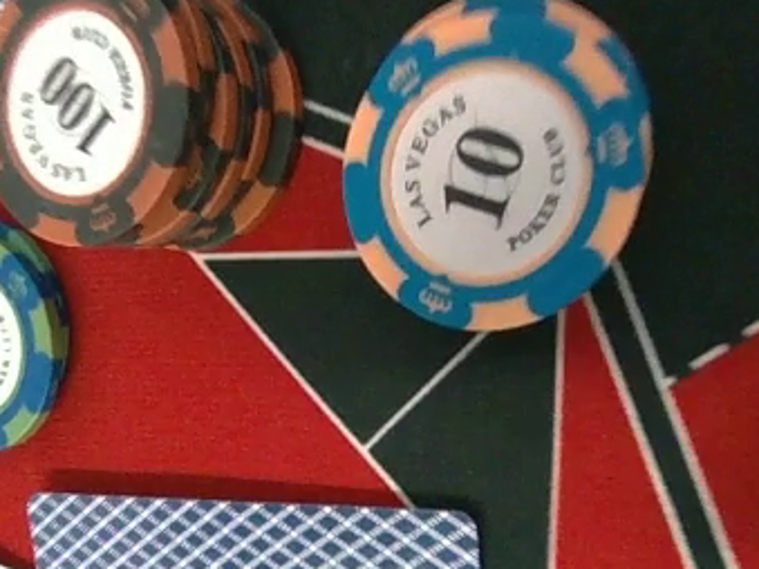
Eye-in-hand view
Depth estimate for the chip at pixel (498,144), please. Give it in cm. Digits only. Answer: 11.0
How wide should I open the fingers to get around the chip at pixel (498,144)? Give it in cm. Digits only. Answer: 3.9
